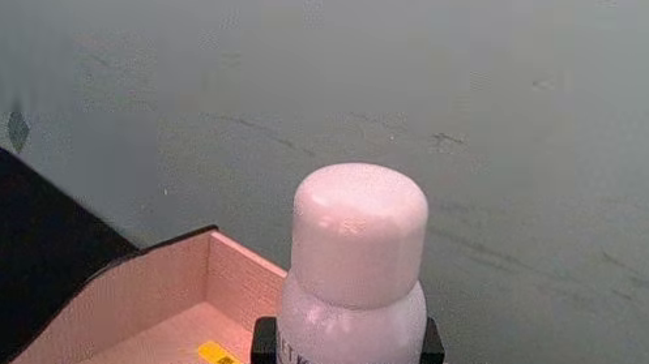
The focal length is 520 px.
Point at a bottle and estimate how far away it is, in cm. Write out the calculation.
Pixel: (351, 317)
Edges: (281, 302), (425, 304)
Size in the image = √((425 − 281)² + (304 − 302)²) = 144 px
True size ≈ 3.7 cm
Depth = focal length × true size / size in the image = 520 × 3.7 / 144 = 13.4 cm
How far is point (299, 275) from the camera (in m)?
0.127
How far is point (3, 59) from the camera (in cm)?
69.9
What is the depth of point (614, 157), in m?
0.256
